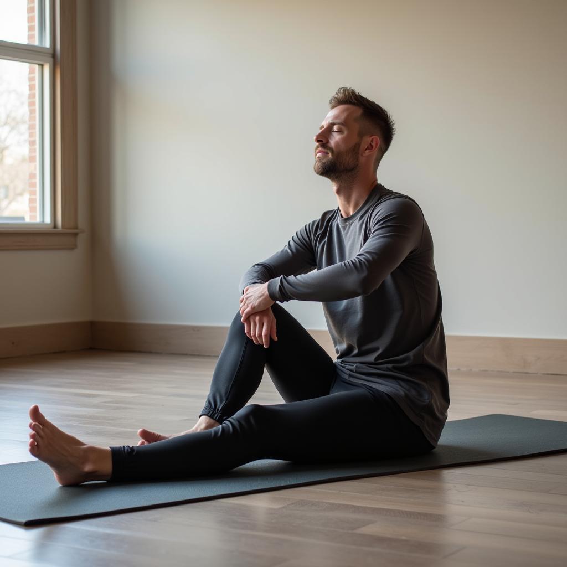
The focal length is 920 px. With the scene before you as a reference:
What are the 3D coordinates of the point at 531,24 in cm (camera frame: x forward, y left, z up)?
(449, -121, 126)

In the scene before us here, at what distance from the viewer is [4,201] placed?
5.32 metres

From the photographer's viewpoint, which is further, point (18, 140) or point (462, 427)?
point (18, 140)

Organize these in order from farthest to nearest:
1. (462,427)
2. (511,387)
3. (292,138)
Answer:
(292,138) > (511,387) > (462,427)

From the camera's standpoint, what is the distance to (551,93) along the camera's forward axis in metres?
4.48

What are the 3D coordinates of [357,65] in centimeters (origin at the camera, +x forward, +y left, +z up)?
(492, -40, 116)

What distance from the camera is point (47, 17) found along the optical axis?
18.0ft

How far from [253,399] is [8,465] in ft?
4.97

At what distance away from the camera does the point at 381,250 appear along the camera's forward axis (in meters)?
2.29

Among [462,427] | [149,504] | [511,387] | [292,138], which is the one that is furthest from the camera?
[292,138]

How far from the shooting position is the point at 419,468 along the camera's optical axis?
2367 millimetres

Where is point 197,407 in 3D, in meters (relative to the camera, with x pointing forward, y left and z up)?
(3.50, 0.33, -0.47)

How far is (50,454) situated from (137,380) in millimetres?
2324

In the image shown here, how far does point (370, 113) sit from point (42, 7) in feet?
11.7

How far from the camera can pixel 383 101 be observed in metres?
4.86

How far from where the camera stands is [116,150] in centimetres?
571

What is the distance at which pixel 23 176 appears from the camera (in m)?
5.44

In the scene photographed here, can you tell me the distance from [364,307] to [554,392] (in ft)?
5.97

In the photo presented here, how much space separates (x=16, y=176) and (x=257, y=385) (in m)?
3.45

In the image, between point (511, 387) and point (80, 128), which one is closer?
point (511, 387)

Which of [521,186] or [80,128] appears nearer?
[521,186]

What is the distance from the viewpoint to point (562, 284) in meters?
4.48

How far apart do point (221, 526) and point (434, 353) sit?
33.6 inches
